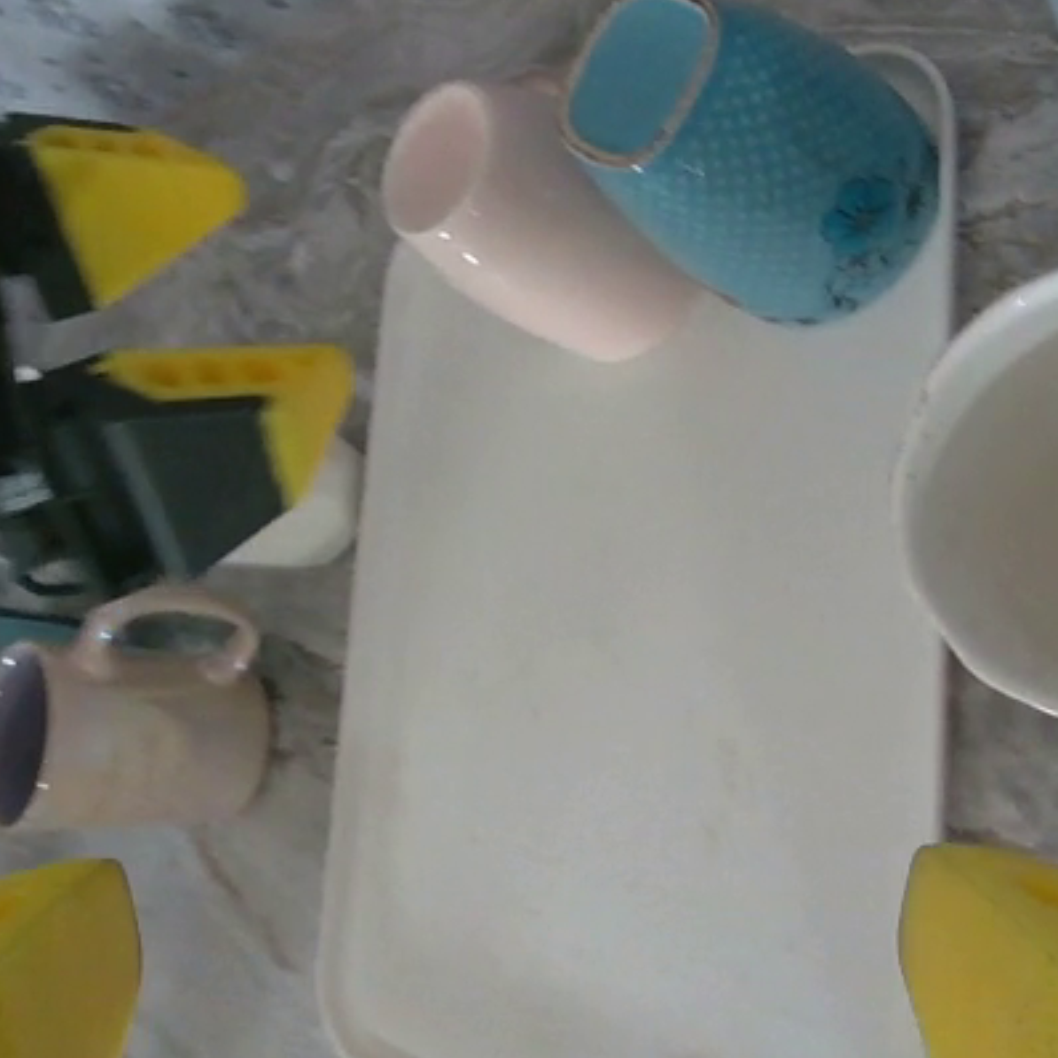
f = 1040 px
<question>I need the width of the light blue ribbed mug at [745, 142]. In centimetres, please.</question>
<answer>Roughly 7.2 centimetres</answer>
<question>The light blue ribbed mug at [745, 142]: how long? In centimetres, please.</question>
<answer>Roughly 11.8 centimetres</answer>
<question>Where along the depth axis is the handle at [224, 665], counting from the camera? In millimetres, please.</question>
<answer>Roughly 515 millimetres</answer>
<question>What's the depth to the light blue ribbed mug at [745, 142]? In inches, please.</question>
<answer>Roughly 10.7 inches</answer>
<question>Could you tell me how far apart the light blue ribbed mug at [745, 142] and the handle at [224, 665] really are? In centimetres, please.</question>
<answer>Roughly 36.1 centimetres</answer>
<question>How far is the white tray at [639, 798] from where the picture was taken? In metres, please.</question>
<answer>Roughly 0.365 metres</answer>
